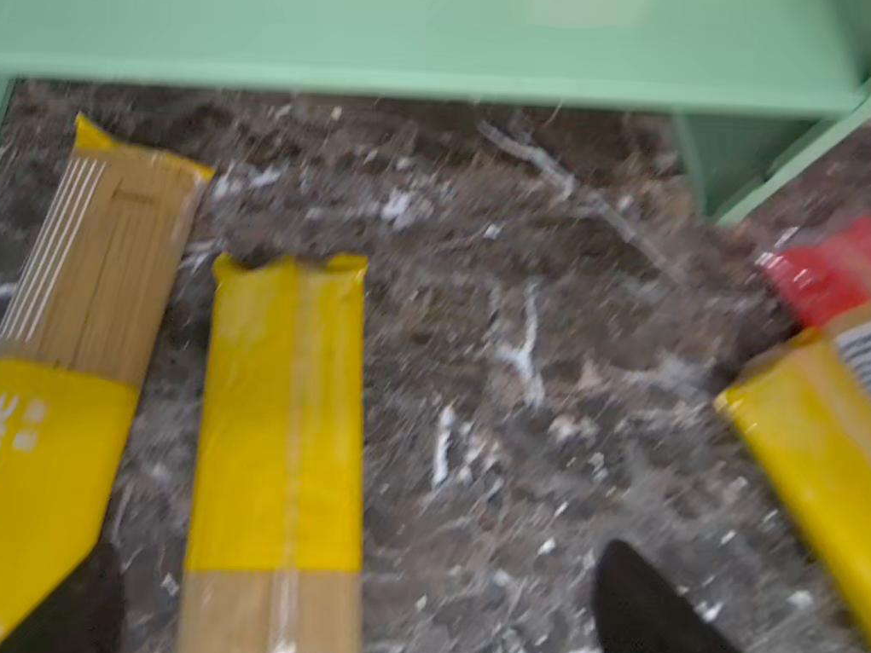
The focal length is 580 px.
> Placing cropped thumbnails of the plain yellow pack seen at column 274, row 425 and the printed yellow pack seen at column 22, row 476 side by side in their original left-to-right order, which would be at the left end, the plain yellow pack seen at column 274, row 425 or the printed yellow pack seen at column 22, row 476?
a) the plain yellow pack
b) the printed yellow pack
b
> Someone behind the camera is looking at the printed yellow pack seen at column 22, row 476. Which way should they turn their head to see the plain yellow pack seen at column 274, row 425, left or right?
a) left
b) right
b
